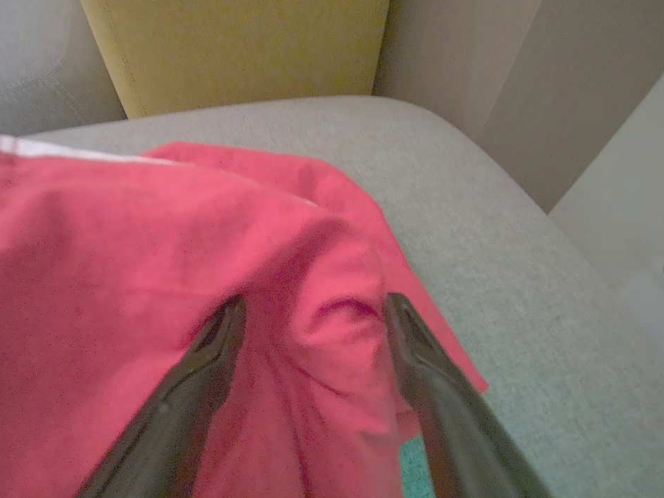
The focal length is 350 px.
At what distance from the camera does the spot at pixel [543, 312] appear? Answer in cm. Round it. 19
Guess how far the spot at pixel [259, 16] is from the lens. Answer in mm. 324
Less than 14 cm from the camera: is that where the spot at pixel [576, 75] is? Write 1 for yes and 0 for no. 0
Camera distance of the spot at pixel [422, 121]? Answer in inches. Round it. 13
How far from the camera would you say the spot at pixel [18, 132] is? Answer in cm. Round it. 35
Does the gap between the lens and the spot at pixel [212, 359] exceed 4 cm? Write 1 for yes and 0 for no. 1
